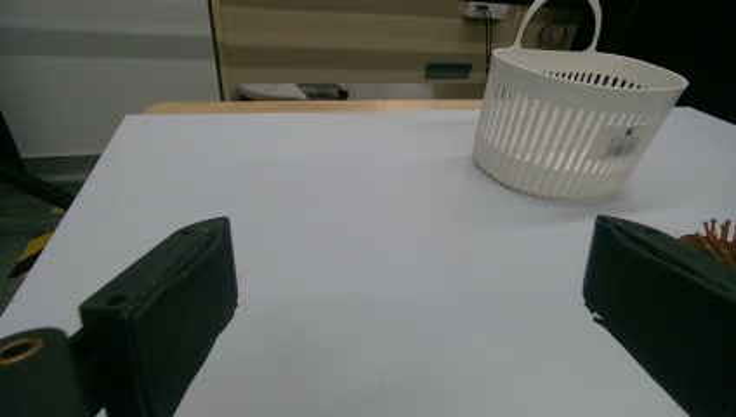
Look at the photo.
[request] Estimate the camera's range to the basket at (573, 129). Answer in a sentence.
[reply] From where the picture was taken, the basket at (573, 129) is about 28.5 cm away.
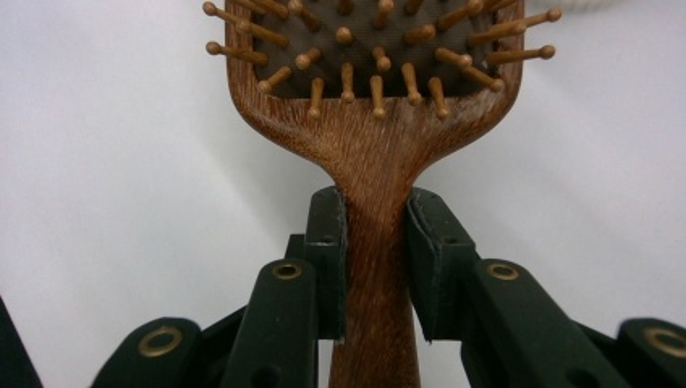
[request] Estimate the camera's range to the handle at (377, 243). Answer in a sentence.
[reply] From where the picture was taken, the handle at (377, 243) is about 8.2 cm away.
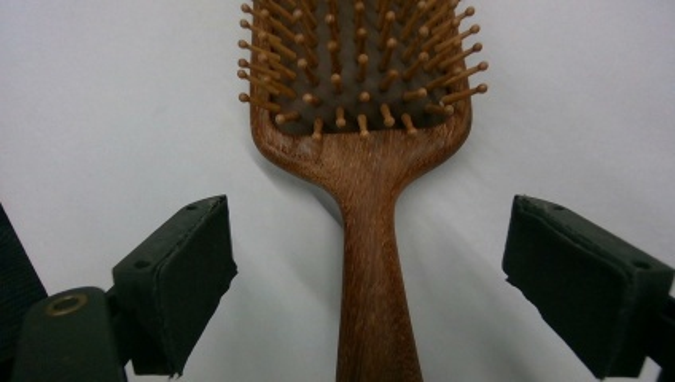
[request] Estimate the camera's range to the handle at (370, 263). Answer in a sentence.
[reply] From where the picture was taken, the handle at (370, 263) is about 11.1 cm away.
